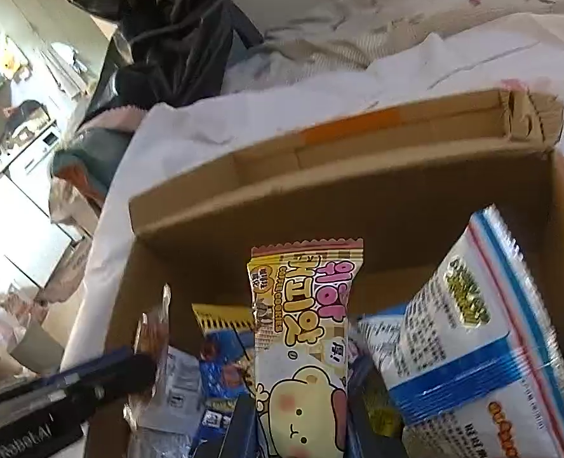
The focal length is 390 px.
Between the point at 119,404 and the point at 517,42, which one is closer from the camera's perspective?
the point at 119,404

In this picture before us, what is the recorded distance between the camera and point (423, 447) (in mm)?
140

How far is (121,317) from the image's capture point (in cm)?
24.9

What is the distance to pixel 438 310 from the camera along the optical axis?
5.65 inches

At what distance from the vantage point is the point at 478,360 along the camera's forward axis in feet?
0.417

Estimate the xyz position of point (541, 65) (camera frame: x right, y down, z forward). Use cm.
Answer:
(36.6, -26.2, 44.7)

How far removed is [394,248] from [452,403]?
13.6cm

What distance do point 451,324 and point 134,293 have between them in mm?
214

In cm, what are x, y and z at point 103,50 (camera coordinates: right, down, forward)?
(-162.4, -172.5, 309.4)

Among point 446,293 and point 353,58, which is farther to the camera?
point 353,58

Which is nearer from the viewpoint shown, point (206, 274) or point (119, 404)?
point (119, 404)

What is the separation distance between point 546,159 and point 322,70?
71.9 cm

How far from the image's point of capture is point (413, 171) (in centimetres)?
19.5

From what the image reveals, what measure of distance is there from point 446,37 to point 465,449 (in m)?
0.754

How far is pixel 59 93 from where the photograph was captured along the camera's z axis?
2644 millimetres

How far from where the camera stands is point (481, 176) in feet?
0.611

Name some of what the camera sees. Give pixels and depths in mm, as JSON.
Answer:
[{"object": "cartoon bear", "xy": [303, 356], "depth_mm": 108}, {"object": "open cardboard box", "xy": [333, 184], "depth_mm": 213}, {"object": "blue-and-white bag", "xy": [479, 356], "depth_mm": 127}]

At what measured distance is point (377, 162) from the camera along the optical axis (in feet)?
0.662
